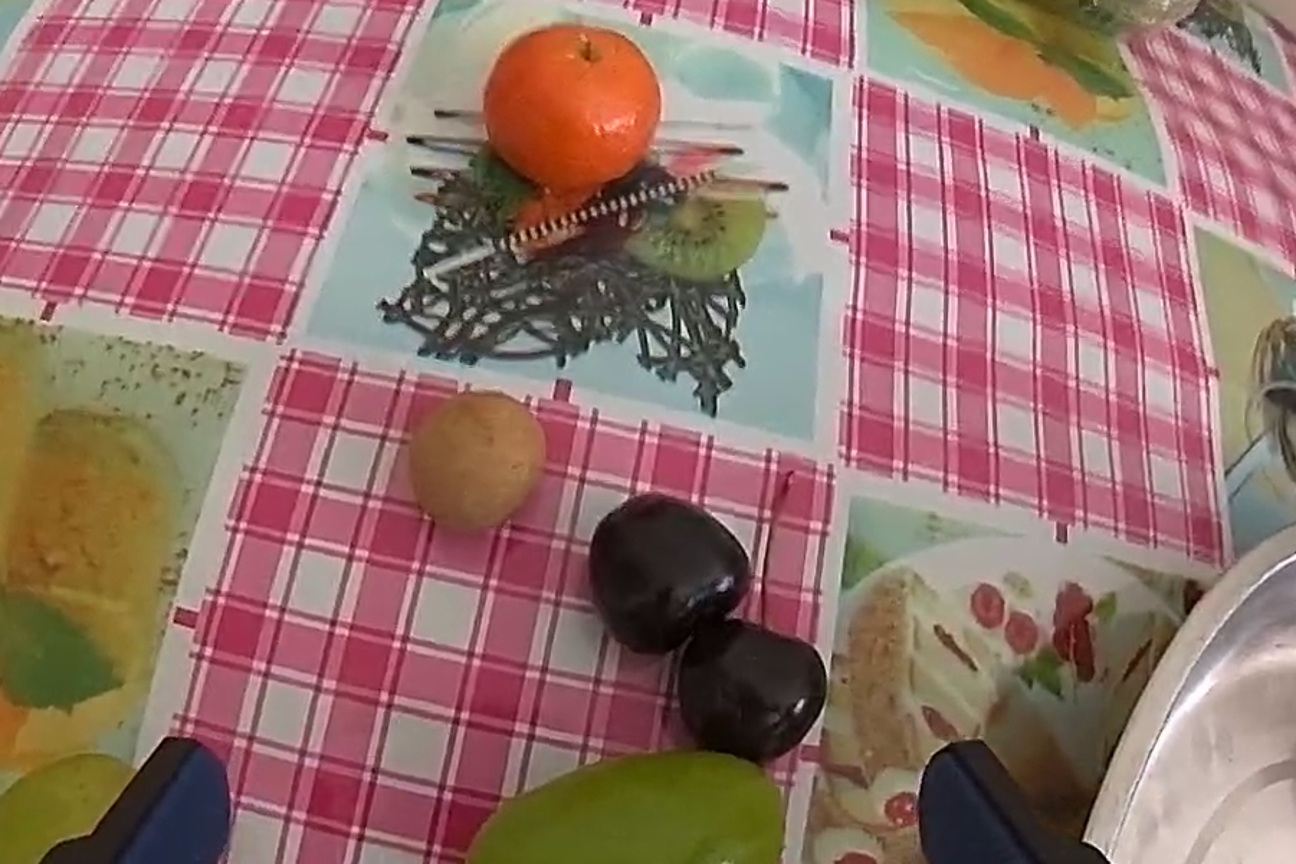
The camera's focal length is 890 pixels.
If you flipped this picture across its horizontal axis, on which side of the round green fruit at (56, 804) would the dark cherry at (663, 562) be: left or right?
A) right B) left
=> A
When swapping the small orange fruit at (568, 95) and the round green fruit at (56, 804), which object travels toward the left of the frame: the round green fruit at (56, 804) or the small orange fruit at (568, 95)?
A) the small orange fruit B) the round green fruit
=> A
First claim: the round green fruit at (56, 804) is not nearer the camera than the small orange fruit at (568, 95). Second claim: the small orange fruit at (568, 95) is not nearer the camera than the round green fruit at (56, 804). Which is accurate, the first claim or the second claim?
A) the second claim B) the first claim
=> A
If depth is the z coordinate along the optical axis, pointing away from the lens, is the depth of the small orange fruit at (568, 95) lower than that of the round green fruit at (56, 804)?
A) no B) yes
=> A
